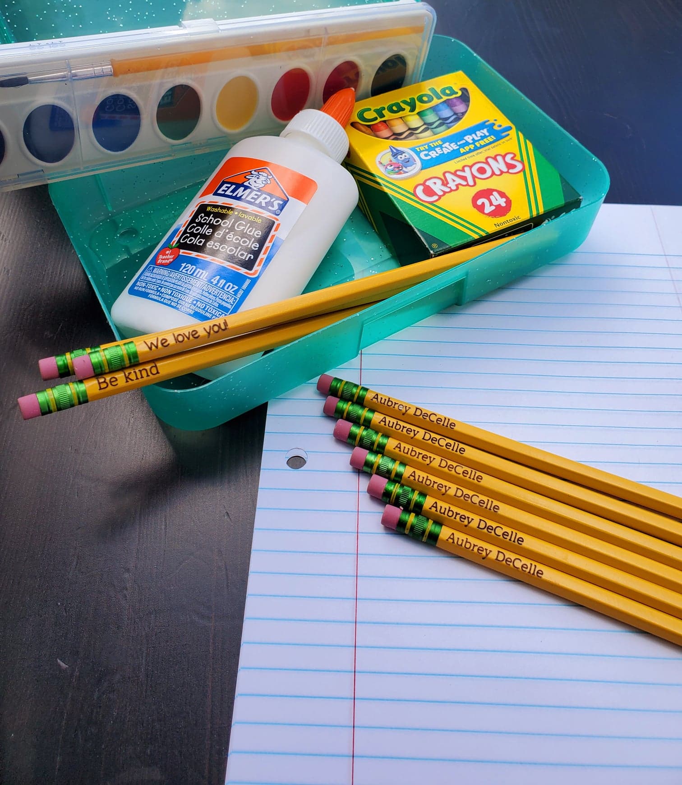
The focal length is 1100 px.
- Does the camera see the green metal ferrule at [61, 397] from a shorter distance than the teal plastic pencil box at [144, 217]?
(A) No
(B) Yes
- B
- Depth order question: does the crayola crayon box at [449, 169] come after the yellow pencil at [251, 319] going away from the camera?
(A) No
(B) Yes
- B
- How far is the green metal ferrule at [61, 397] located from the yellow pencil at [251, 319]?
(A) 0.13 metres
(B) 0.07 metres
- B
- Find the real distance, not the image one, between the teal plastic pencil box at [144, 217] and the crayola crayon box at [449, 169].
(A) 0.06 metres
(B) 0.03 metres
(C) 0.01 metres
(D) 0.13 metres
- D
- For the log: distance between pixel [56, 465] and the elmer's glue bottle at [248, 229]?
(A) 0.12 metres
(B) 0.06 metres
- A
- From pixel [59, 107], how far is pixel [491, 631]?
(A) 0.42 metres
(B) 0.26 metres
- B
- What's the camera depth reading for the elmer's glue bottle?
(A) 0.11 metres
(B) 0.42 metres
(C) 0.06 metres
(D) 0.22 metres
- B
